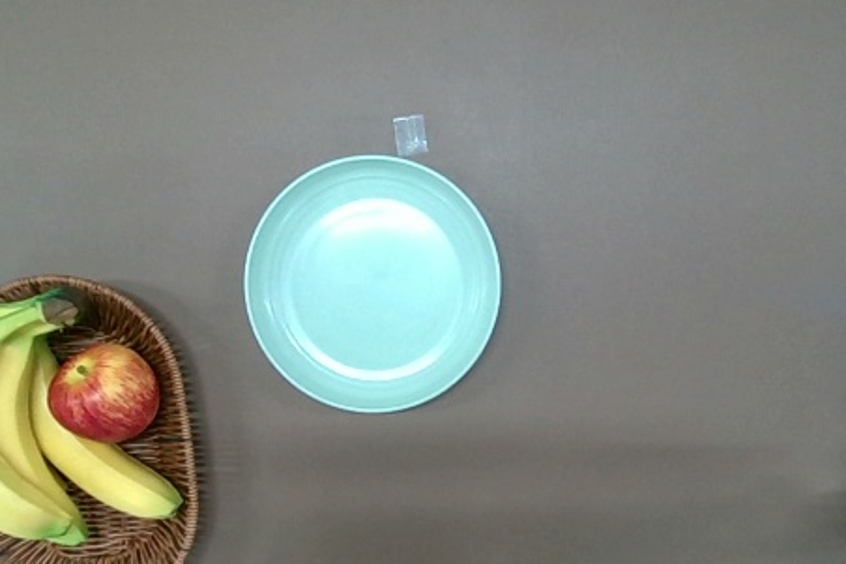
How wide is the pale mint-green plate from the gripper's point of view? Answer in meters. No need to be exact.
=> Around 0.20 meters
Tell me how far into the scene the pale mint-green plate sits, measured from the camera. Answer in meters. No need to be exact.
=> Around 0.57 meters
